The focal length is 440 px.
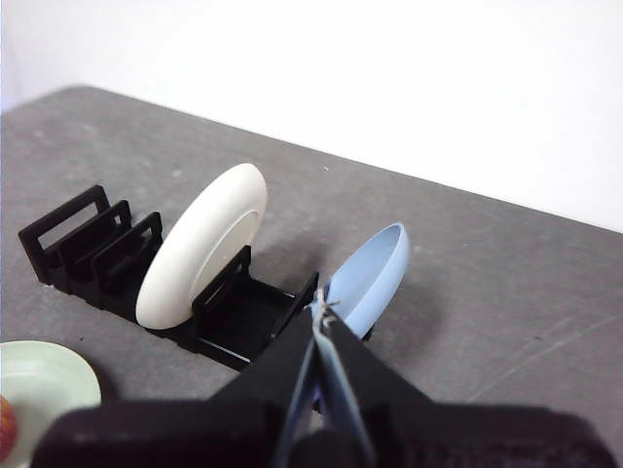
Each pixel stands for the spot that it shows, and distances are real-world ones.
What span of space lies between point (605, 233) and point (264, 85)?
64.1 cm

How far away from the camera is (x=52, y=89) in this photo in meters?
1.058

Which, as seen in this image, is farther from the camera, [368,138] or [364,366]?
[368,138]

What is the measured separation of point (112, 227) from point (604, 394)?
0.620 meters

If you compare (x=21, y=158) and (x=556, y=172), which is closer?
(x=556, y=172)

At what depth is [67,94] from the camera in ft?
3.157

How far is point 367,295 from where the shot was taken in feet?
1.100

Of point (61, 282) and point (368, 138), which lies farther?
point (368, 138)

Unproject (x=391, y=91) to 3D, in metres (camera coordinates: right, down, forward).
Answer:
(0.123, -0.239, 0.745)

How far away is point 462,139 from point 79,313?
619 millimetres

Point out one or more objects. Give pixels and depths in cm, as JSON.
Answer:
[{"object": "rack", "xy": [235, 316], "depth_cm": 52.5}, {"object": "plate", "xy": [44, 391], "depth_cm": 43.5}]

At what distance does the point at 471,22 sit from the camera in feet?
2.128

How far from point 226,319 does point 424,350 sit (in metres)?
0.234

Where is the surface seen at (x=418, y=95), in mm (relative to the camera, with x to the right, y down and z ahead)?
(164, -228, 731)

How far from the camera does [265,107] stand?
0.860 m

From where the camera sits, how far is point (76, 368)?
0.439m

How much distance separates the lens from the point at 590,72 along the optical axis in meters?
0.619

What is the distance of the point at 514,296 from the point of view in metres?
0.580
